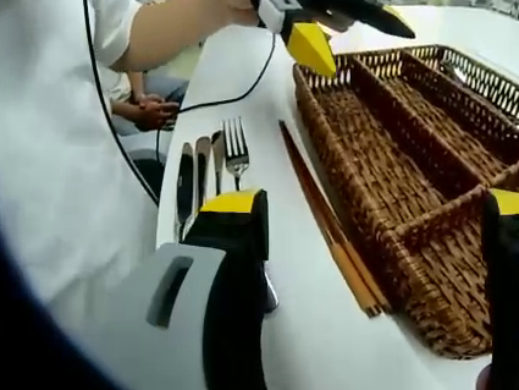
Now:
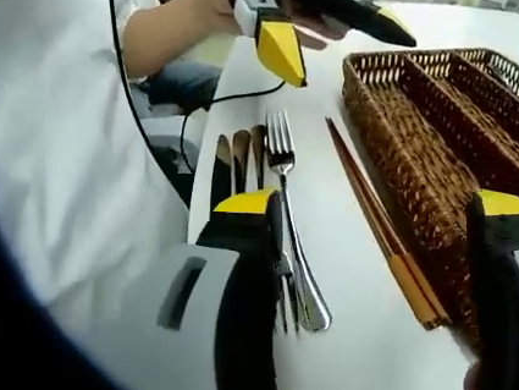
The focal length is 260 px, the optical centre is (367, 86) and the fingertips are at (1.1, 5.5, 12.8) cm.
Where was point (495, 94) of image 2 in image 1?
[444, 88]
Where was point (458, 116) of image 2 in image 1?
[401, 111]
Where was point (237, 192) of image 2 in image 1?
[199, 194]
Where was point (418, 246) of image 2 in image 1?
[357, 235]
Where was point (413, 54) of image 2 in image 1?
[362, 55]
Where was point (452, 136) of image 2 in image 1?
[397, 130]
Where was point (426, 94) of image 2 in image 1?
[373, 93]
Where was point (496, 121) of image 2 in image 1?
[446, 114]
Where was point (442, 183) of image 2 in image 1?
[386, 177]
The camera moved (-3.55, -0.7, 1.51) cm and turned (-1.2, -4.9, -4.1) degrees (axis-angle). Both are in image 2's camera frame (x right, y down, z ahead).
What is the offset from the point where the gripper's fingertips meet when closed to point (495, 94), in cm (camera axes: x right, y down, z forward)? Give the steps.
Match in image 1: (444, 88)
Lens distortion: too large to triangulate
Estimated depth ≈ 29.4 cm
Right of the camera ≈ 15.7 cm
Down from the camera ≈ 1.0 cm
From the fingertips = (right, down, depth) - fingertips = (15.7, 1.0, 29.4) - (1.1, 5.5, 12.8) = (14.6, -4.5, 16.6) cm
Between the fingers? no
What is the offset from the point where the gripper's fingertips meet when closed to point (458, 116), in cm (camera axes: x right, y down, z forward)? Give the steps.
Match in image 1: (401, 111)
Lens distortion: too large to triangulate
Estimated depth ≈ 24.3 cm
Right of the camera ≈ 8.9 cm
Down from the camera ≈ 3.0 cm
From the fingertips = (right, down, depth) - fingertips = (8.9, 3.0, 24.3) - (1.1, 5.5, 12.8) = (7.8, -2.5, 11.5) cm
Between the fingers? no
